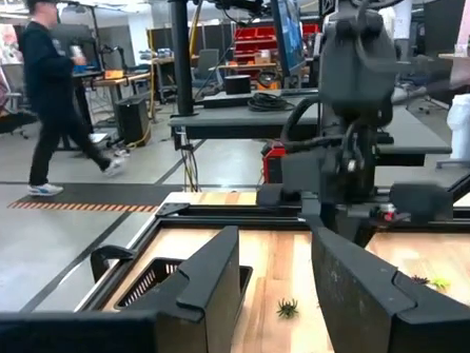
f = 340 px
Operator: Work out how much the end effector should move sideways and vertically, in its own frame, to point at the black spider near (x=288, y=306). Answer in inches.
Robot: right: 2; down: 10
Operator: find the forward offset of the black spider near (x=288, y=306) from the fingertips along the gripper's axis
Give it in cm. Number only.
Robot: 29
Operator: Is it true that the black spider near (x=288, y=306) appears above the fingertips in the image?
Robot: no
